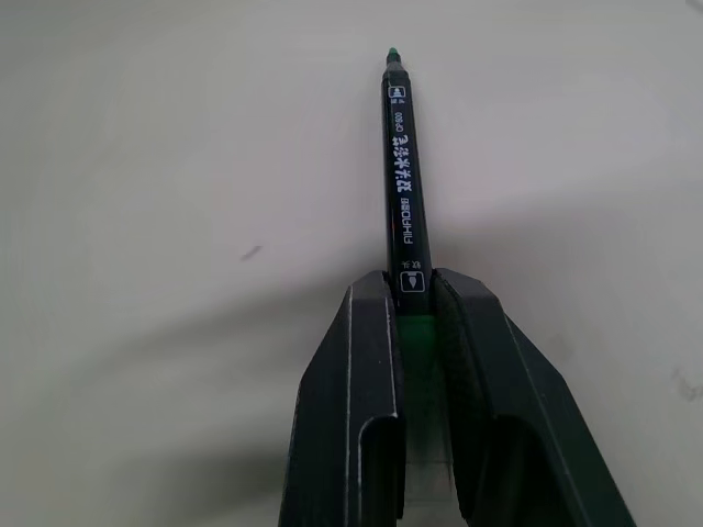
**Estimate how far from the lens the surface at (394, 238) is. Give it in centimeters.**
It's roughly 10.0 cm from the lens.

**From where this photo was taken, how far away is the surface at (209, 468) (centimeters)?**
I'd estimate 8.1 cm.

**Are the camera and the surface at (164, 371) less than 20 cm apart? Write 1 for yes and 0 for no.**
1

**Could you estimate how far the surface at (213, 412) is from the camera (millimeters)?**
About 86 mm.

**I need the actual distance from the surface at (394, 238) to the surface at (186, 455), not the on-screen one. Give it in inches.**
The distance is about 2.4 in.

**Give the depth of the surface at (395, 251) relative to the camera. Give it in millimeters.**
The camera is 98 mm from the surface at (395, 251).

